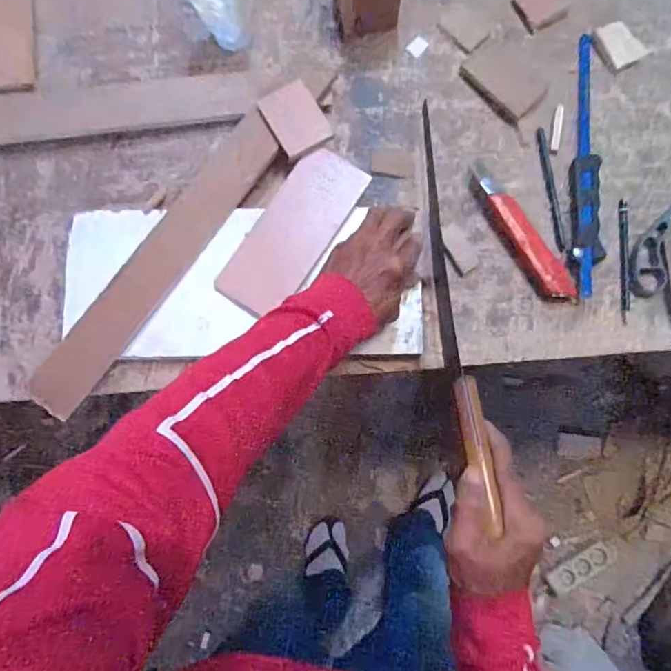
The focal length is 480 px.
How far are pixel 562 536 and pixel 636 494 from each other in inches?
8.22

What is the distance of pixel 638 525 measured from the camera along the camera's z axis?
1127mm

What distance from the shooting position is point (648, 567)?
3.621ft

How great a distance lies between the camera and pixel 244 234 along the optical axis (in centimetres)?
50.7

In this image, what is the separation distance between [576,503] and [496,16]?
1.074 meters

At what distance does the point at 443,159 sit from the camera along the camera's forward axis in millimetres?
534

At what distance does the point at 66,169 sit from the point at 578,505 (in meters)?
1.250

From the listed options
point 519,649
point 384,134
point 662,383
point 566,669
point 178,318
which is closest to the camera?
point 519,649

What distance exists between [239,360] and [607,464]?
116.5 cm

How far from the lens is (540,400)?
1.178 meters

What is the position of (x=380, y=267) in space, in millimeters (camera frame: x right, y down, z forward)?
(40, -58, 420)

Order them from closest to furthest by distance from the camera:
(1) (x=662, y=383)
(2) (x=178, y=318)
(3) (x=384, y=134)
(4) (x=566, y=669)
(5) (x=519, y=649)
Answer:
(5) (x=519, y=649) → (2) (x=178, y=318) → (3) (x=384, y=134) → (4) (x=566, y=669) → (1) (x=662, y=383)

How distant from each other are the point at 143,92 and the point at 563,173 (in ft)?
1.571

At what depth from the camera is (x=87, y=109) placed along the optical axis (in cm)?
57.2

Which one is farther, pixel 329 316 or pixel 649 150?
pixel 649 150

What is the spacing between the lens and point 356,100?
21.90 inches

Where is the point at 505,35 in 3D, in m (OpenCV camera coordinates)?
(0.197, -0.344, 0.563)

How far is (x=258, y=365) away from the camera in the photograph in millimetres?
332

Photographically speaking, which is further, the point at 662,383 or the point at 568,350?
the point at 662,383

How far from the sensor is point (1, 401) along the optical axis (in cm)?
51.4

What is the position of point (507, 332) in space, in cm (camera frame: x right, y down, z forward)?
(18.3, -0.3, 50.3)

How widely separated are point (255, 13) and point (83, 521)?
586mm

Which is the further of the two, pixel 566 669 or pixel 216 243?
pixel 566 669
